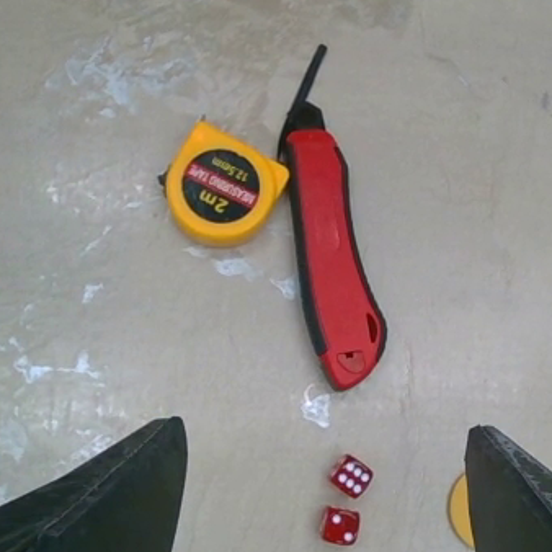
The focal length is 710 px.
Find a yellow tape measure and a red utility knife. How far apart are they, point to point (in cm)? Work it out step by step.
Yellow tape measure: pixel (222, 183), depth ~ 36.8 cm
Red utility knife: pixel (343, 316), depth ~ 37.0 cm
Offset across the image ~ 9.3 cm
Depth offset = 37.0 - 36.8 = 0.2 cm
Straight-line distance = sqrt(offset across the image**2 + depth offset**2) = sqrt(9.3**2 + 0.2**2) = 9.3 cm
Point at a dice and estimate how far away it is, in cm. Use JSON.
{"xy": [348, 477], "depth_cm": 36.7}
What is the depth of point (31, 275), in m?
0.363
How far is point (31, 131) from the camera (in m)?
0.373
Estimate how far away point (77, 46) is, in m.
0.384
